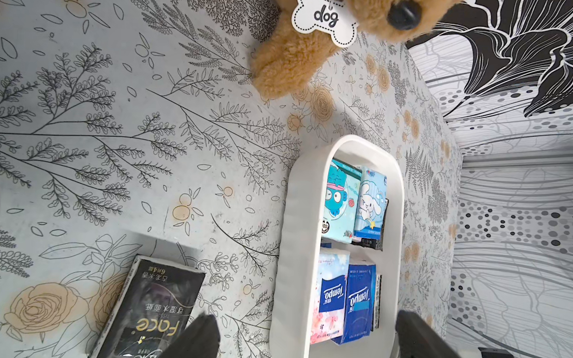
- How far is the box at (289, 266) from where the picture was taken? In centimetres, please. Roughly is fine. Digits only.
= 24
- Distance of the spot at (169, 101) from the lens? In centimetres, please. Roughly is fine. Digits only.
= 20
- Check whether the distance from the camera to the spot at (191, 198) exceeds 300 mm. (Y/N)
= N
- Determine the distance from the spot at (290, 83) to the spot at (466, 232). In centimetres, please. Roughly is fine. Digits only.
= 80
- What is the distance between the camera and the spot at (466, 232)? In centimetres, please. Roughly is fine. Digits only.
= 75
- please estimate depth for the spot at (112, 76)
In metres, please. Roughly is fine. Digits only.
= 0.18
